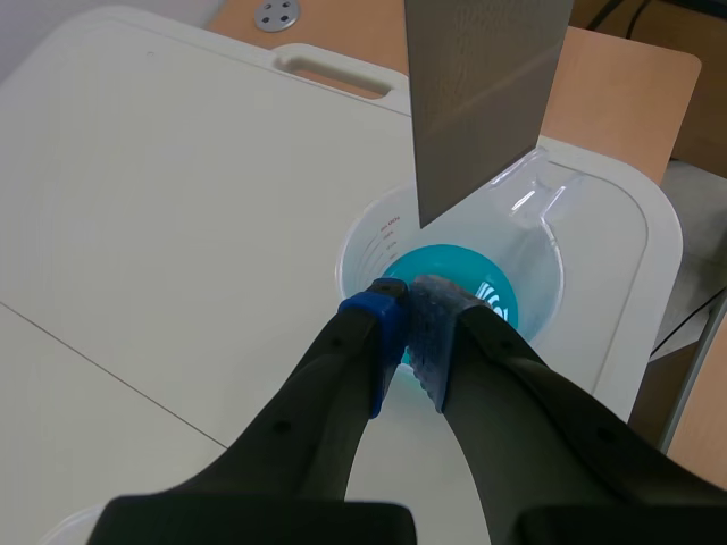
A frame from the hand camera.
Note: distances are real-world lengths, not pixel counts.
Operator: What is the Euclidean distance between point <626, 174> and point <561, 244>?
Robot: 6.8cm
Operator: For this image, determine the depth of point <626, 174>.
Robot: 29.1cm
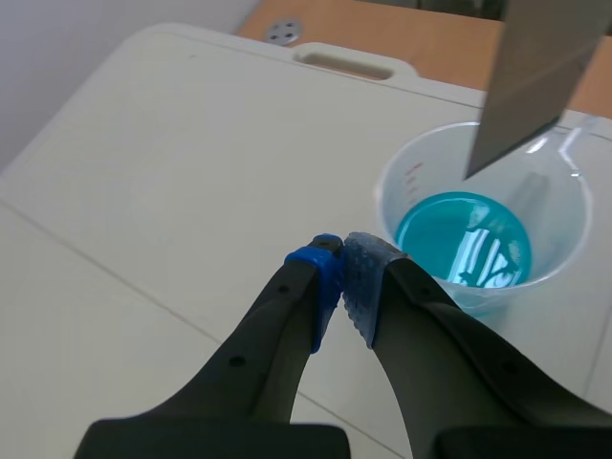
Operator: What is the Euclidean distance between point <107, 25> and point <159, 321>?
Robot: 50.7cm
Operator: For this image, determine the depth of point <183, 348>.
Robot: 27.3cm
